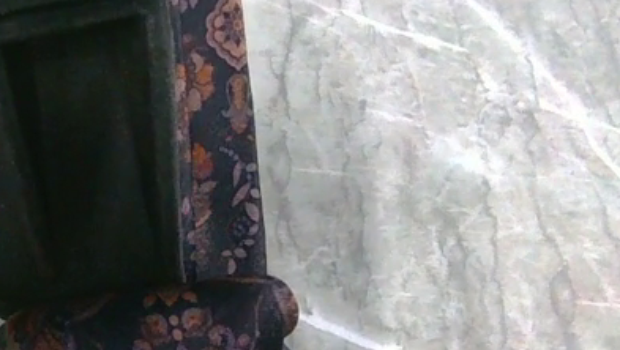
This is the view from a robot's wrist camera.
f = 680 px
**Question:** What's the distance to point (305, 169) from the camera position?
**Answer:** 16.6 centimetres.

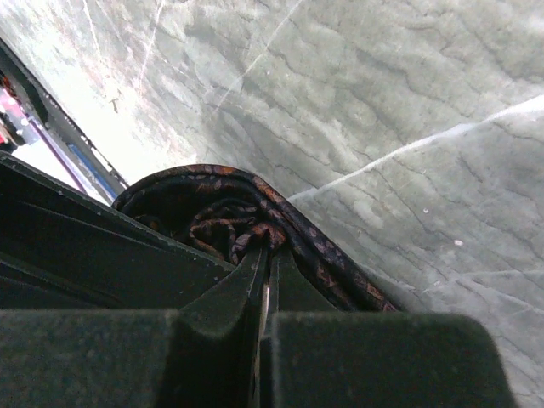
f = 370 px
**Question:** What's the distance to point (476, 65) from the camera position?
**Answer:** 5.9 centimetres.

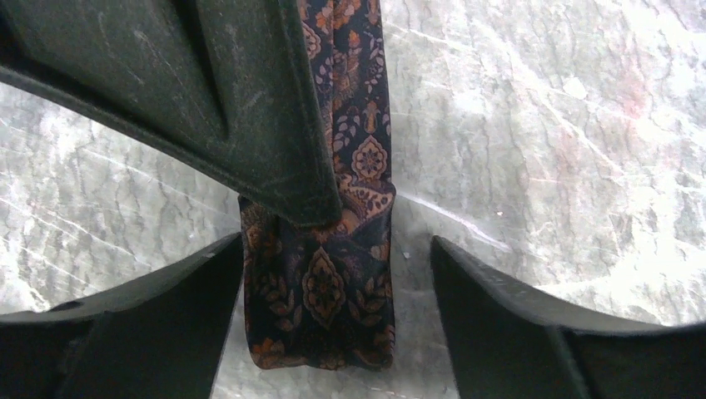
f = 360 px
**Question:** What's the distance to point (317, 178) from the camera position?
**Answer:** 9.3 centimetres.

